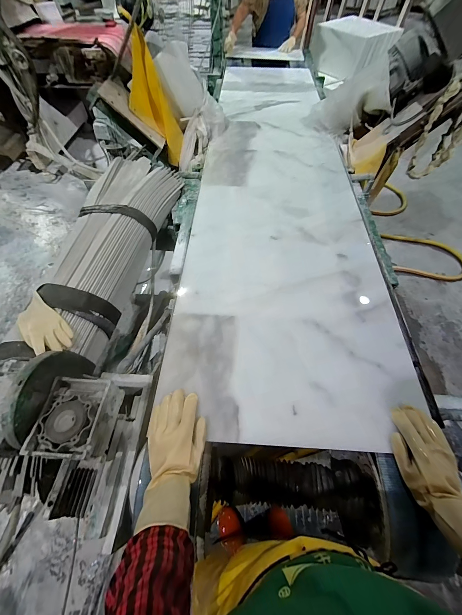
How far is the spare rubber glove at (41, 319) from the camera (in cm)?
74.1
